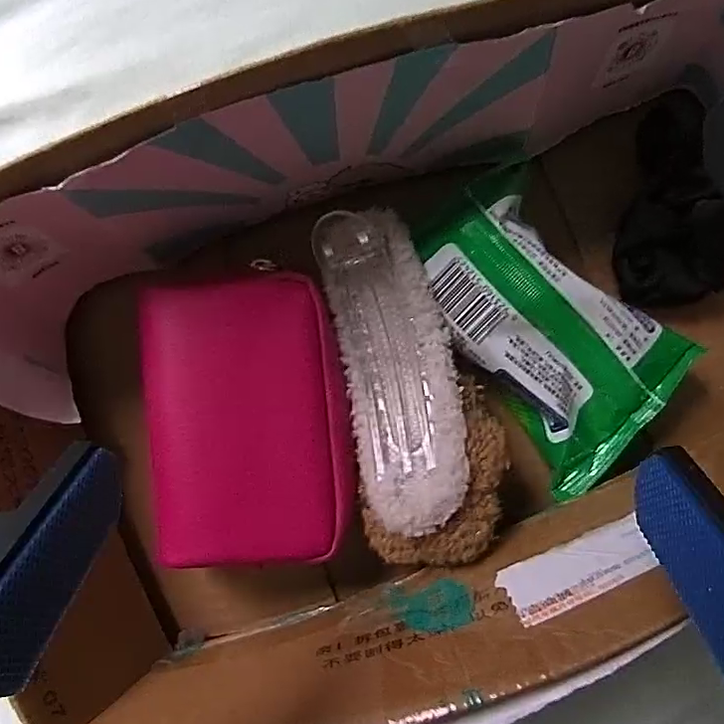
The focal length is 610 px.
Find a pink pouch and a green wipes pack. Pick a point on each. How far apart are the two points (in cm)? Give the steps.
Pink pouch: at (244, 386), depth ≈ 19.1 cm
Green wipes pack: at (587, 368), depth ≈ 20.3 cm
Gap in the image plane ≈ 11.5 cm
Depth gap = 20.3 − 19.1 = 1.2 cm
Straight-line distance = √(gap in the image plane² + depth gap²) = √(11.5² + 1.2²) = 11.6 cm
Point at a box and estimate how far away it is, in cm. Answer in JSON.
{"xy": [161, 668], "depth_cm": 18.1}
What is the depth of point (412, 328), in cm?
20.1
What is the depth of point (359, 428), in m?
0.198
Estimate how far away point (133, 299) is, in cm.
23.0
